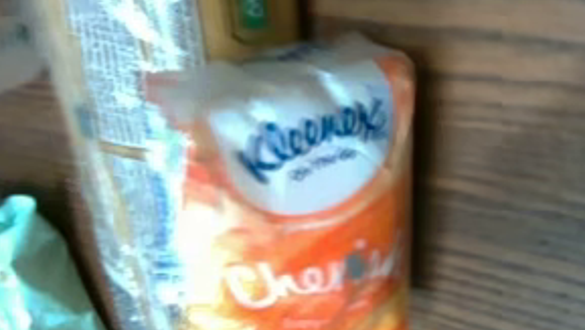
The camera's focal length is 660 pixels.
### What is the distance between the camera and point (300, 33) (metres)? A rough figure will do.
0.16

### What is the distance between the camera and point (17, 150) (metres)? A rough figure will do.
0.28

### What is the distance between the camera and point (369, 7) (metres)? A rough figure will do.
0.14

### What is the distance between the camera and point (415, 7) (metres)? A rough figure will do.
0.14

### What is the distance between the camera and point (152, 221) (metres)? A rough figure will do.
0.17

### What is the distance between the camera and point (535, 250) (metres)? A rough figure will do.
0.14

